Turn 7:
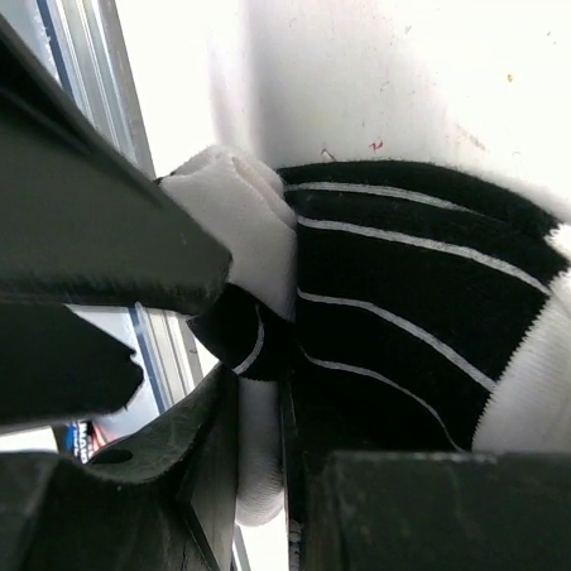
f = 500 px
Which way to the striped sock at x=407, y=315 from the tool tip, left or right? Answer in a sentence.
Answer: I'd say right.
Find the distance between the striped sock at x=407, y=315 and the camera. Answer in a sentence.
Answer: It's roughly 89 mm from the lens.
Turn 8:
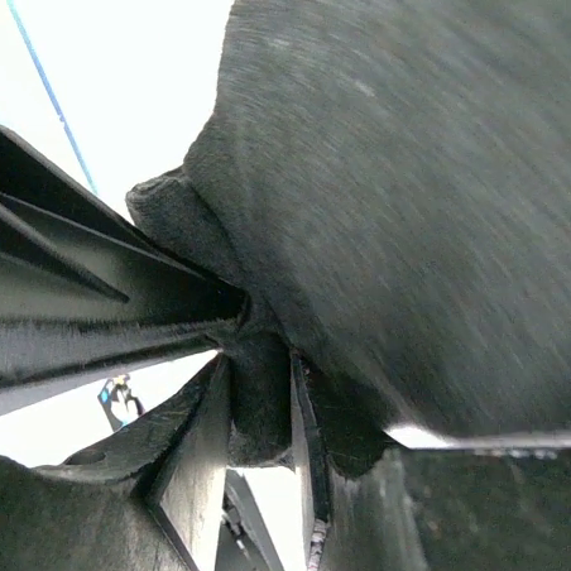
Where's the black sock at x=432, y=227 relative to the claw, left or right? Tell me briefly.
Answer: Right, that's it.
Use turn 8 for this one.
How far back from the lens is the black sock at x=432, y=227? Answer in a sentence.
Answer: The depth is 82 mm.
